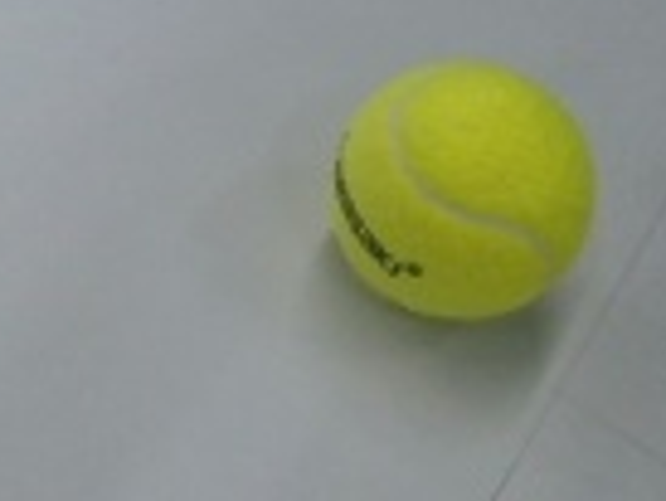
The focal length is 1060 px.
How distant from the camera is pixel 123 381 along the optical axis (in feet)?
0.86

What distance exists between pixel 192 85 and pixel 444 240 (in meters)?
0.12

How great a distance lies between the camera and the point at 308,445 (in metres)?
0.27

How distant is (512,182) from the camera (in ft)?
0.83

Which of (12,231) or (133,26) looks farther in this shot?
(133,26)

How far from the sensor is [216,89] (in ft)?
1.11

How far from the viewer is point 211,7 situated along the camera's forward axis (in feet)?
1.20

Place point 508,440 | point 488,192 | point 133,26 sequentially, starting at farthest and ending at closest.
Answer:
point 133,26, point 508,440, point 488,192

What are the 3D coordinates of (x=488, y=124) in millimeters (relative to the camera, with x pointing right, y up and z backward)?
(35, 30, -257)

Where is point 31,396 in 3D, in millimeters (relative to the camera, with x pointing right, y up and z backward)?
(-75, -36, -253)

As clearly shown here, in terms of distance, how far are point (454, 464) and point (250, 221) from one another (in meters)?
0.09

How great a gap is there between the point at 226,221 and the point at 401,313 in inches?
2.20

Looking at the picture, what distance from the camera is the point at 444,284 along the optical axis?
0.26 m

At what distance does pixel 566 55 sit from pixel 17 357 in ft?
0.76

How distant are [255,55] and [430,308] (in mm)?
124

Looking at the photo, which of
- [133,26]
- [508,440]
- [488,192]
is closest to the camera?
[488,192]

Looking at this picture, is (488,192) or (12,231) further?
(12,231)

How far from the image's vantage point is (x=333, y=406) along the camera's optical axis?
0.27 m

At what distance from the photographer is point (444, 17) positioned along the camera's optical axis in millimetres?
391

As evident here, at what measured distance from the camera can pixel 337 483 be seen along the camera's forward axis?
0.26 m

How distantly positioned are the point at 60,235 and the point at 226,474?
0.272 feet

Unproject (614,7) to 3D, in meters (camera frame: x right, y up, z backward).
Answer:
(0.104, 0.092, -0.416)
